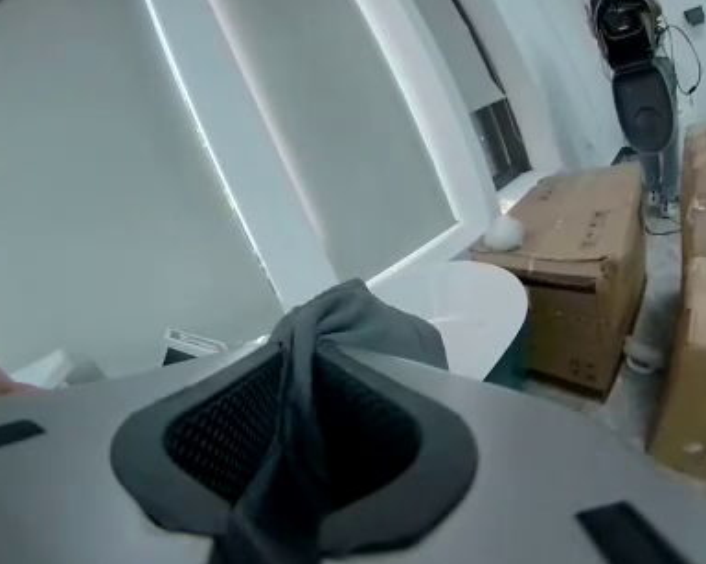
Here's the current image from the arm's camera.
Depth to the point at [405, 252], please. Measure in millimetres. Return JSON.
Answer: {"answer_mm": 1345}
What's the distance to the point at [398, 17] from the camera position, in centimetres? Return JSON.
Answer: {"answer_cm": 91.9}
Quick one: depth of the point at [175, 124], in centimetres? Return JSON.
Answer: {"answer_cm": 79.9}
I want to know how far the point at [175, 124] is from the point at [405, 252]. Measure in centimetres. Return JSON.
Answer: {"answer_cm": 116.1}
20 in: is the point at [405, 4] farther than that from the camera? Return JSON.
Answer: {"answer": true}
